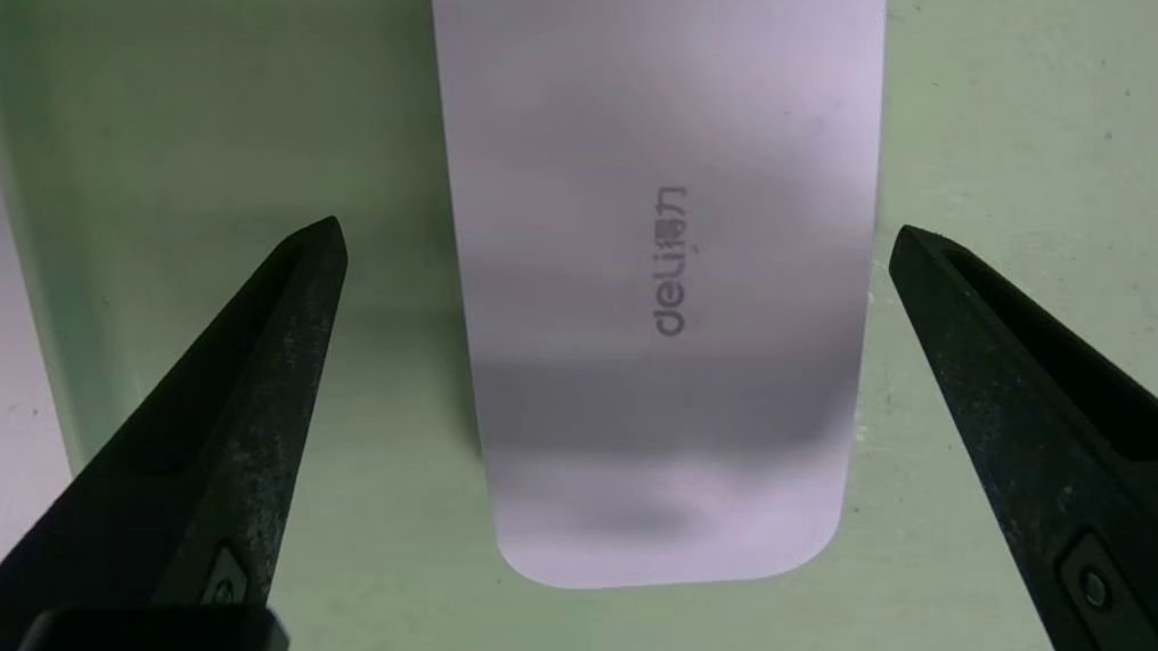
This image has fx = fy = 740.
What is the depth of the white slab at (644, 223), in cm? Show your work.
Actual size ≈ 5.9 cm
Opposite edges: (455, 223), (873, 223)
Size in pixels = 873 - 455 = 418 px
Distance from the camera = focal length × actual size / size in pixels = 740 × 5.9 / 418 = 10.4 cm
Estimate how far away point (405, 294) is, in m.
0.14
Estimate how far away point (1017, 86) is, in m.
0.13
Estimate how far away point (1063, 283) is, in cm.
14.1
